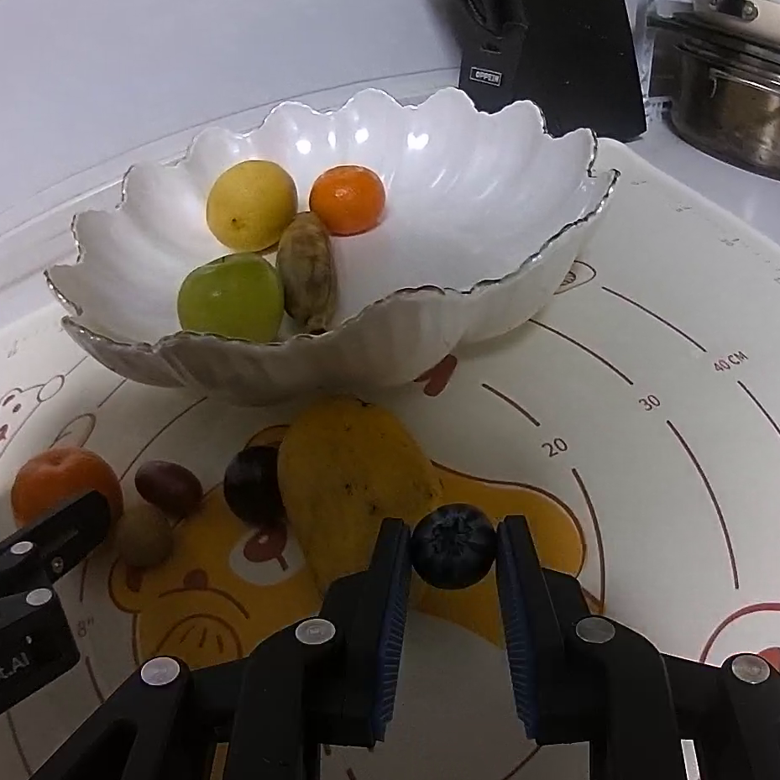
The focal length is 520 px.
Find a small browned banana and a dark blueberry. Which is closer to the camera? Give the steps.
Small browned banana: at (306, 267), depth ≈ 23.0 cm
Dark blueberry: at (455, 540), depth ≈ 11.5 cm
Comparison: 11.5 < 23.0
Answer: dark blueberry
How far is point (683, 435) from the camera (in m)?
0.196
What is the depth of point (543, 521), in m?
0.174
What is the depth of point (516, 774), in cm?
11.6
